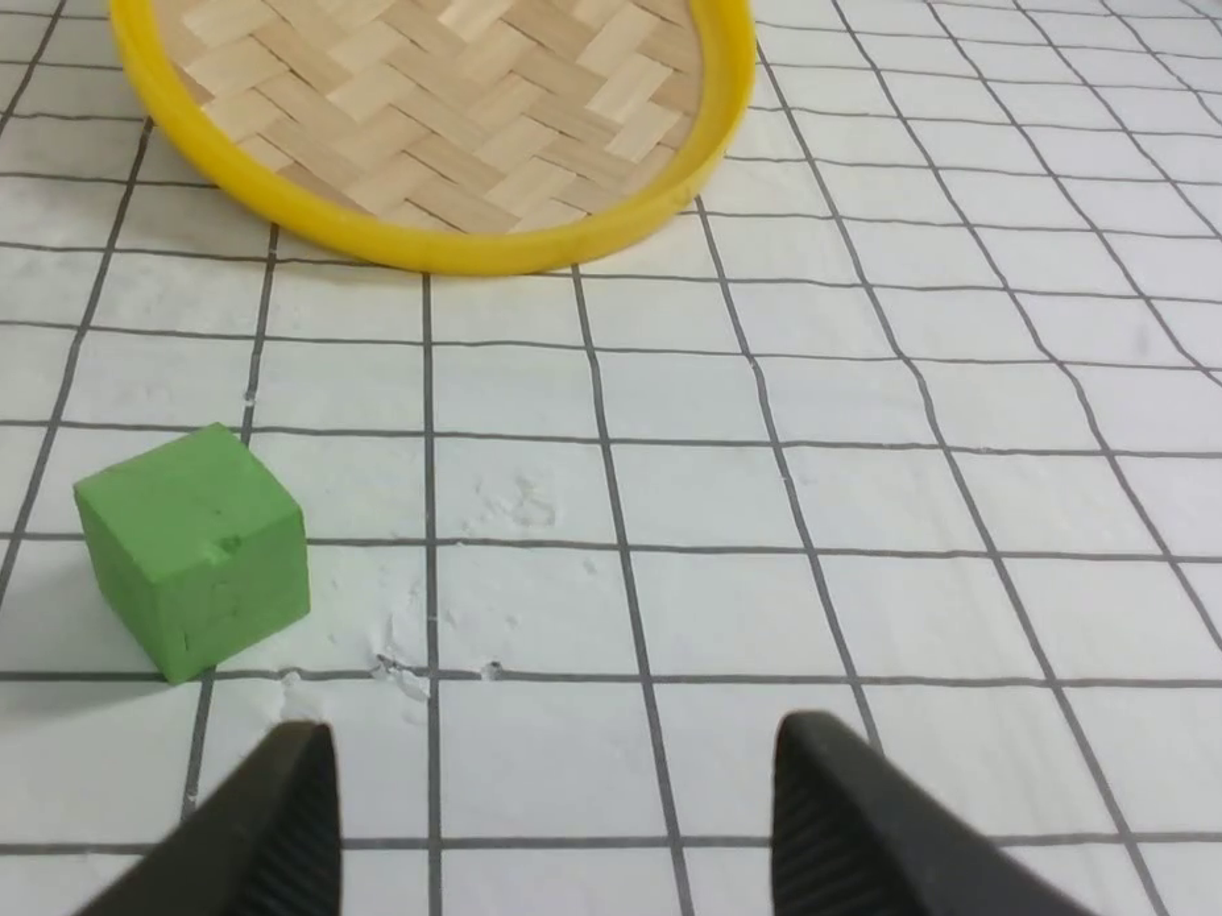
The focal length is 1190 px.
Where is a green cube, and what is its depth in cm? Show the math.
Position in the image: (191, 515)
Edge pixels: (151, 451), (248, 646)
Span in the image = sqrt((248 - 151)**2 + (646 - 451)**2) = 218 px
Actual span ~ 4.7 cm
Distance = focal length * actual span / span in the image = 1190 * 4.7 / 218 = 25.7 cm
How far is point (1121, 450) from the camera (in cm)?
33.9
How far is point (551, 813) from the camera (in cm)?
24.1
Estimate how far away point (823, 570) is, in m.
0.30
